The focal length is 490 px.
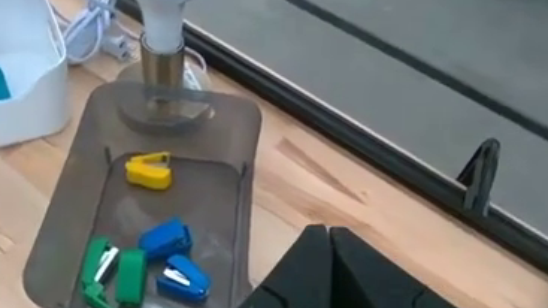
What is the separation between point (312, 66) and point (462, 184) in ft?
5.19

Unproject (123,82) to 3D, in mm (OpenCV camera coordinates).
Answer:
(-124, -58, 401)

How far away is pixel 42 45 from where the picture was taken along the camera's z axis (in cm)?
50.4

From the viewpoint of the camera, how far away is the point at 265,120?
513mm

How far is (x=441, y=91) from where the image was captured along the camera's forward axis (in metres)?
2.02

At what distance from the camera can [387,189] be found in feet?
1.56

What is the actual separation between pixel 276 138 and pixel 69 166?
0.693ft

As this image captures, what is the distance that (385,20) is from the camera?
2.32 m

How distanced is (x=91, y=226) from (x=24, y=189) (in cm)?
7.0

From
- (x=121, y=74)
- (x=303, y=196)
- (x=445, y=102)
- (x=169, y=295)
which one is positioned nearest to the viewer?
(x=169, y=295)

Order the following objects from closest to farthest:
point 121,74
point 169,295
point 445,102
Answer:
point 169,295
point 121,74
point 445,102

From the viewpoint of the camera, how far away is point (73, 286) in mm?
369

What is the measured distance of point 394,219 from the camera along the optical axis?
0.46 metres

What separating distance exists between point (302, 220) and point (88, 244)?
7.17 inches

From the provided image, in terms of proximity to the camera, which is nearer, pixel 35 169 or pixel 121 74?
pixel 35 169

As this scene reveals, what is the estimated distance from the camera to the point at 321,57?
2.06 meters

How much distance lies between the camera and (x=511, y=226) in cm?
45.1

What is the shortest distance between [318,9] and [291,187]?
198.1cm

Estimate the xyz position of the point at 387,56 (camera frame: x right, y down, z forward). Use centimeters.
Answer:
(50.0, -43.0, 213.2)

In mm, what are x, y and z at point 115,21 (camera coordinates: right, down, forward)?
(-177, -148, 548)

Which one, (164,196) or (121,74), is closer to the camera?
(164,196)

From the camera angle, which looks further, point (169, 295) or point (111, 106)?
point (111, 106)

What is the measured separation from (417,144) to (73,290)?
159.3cm
